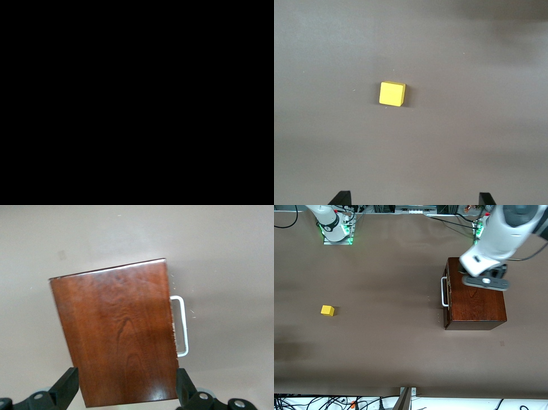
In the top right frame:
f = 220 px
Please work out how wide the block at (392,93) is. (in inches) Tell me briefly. For the block at (392,93), the width is 2.2 in.
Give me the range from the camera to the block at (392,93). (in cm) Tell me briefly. From where the picture was taken, the block at (392,93) is about 49.4 cm away.
